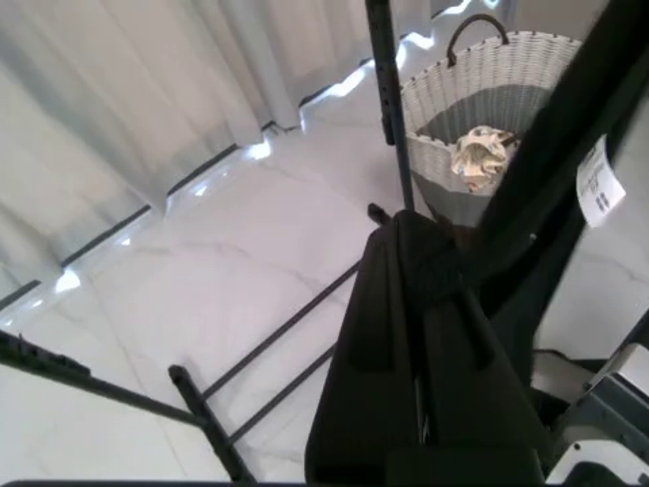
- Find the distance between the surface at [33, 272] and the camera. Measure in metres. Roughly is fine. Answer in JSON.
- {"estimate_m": 1.41}
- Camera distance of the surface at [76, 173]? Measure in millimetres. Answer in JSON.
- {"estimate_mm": 1372}
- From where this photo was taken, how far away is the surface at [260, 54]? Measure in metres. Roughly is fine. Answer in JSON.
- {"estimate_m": 1.38}
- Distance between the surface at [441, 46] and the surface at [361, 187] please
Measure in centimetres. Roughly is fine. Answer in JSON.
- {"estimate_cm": 74}
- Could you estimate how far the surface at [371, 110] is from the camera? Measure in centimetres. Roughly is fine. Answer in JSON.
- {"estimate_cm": 161}
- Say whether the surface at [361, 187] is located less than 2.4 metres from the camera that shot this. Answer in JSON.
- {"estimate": true}
